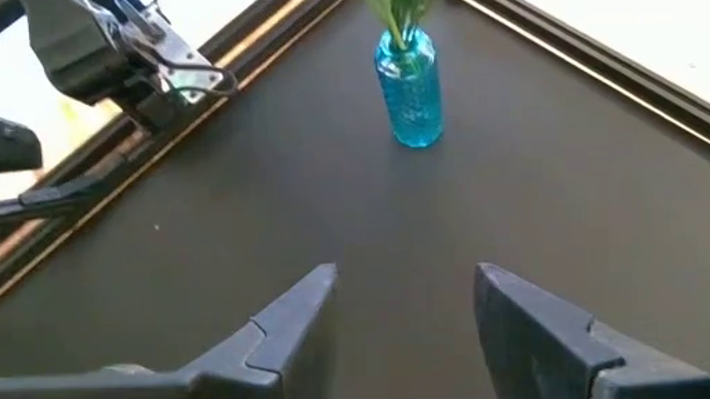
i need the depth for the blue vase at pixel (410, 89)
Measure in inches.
About 15.5 in.
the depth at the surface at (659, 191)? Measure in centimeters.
About 40.2 cm.
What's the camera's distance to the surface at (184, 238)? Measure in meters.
About 0.499 m.
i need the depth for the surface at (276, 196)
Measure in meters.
About 0.493 m.
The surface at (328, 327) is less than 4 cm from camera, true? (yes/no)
No.
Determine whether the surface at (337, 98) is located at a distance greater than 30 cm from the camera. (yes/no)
Yes.
